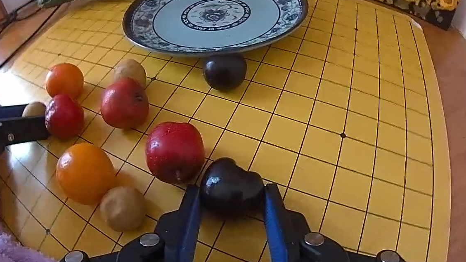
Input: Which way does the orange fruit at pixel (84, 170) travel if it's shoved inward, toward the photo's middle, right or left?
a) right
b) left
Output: a
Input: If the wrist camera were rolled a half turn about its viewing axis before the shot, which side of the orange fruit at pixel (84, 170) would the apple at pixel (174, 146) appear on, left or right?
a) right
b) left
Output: b
